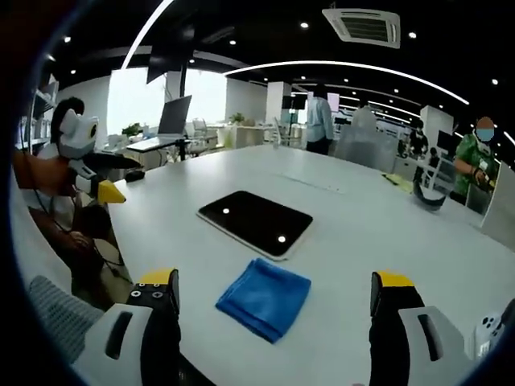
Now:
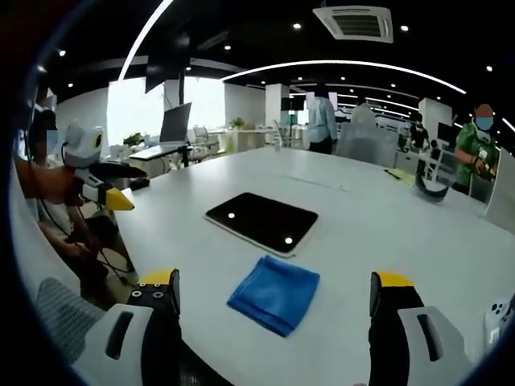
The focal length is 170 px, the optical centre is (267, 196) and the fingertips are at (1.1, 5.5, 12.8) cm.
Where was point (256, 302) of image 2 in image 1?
[245, 307]
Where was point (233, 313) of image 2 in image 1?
[222, 316]
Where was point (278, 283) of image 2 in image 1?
[268, 288]
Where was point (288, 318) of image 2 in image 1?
[277, 325]
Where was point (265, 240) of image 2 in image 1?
[257, 242]
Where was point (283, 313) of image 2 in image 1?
[272, 319]
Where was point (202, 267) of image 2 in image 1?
[193, 266]
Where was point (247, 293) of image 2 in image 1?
[236, 297]
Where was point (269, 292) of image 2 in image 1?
[259, 296]
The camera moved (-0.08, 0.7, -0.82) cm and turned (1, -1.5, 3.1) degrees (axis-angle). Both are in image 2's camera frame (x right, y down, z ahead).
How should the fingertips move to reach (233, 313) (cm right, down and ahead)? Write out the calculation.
Match in image 1: (222, 316)
Lens distortion: too large to triangulate
Depth by eye ≈ 17.8 cm
Right of the camera ≈ -4.4 cm
Down from the camera ≈ 15.0 cm
From the fingertips = (right, down, depth) - fingertips = (-4.4, 15.0, 17.8) - (1.1, 5.5, 12.8) = (-5.5, 9.5, 5.0) cm
Between the fingers? no
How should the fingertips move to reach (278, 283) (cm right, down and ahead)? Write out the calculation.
Match in image 1: (268, 288)
Lens distortion: small
Corrected for the turn = (268, 288) rotated by (-1, 1.5, -3.1) degrees = (278, 292)
Parallax in y = 292 - 283 = 9 px, too small to triangulate
Depth by eye ≈ 21.2 cm
Right of the camera ≈ 1.4 cm
Down from the camera ≈ 12.0 cm
From the fingertips = (right, down, depth) - fingertips = (1.4, 12.0, 21.2) - (1.1, 5.5, 12.8) = (0.3, 6.5, 8.4) cm
Between the fingers? no
